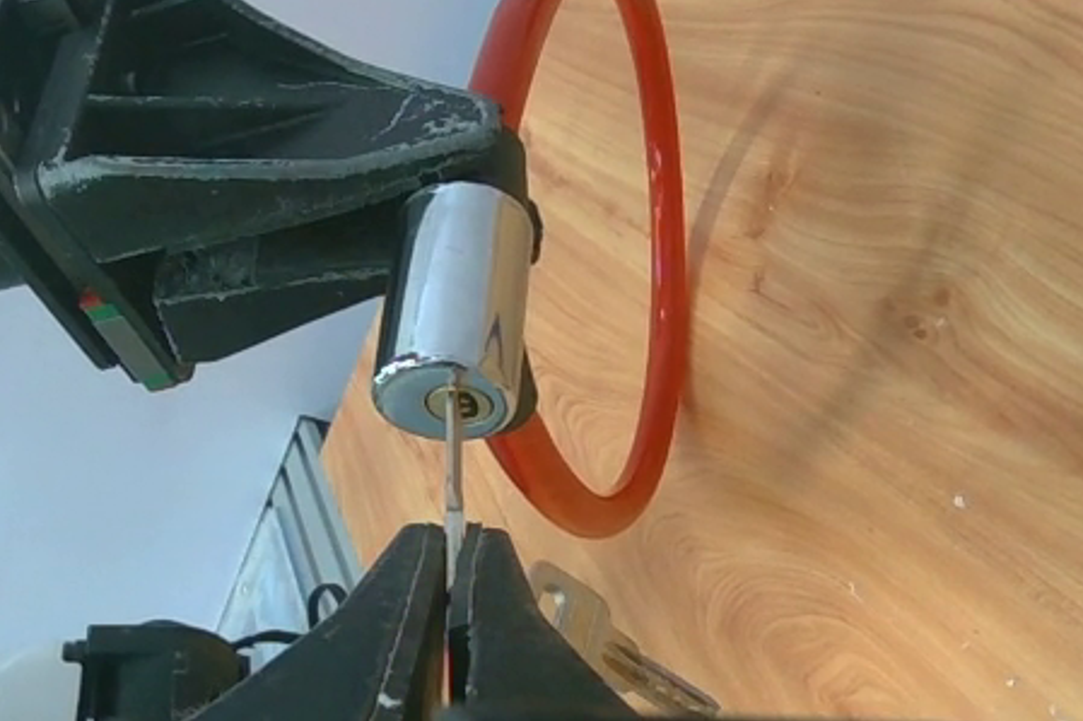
Q: Before I do anything, I need to know how wide the chrome lock cylinder is. (in millimeters)
A: 24 mm
Q: Give me the range from the camera to the chrome lock cylinder. (in millimeters)
A: 170 mm
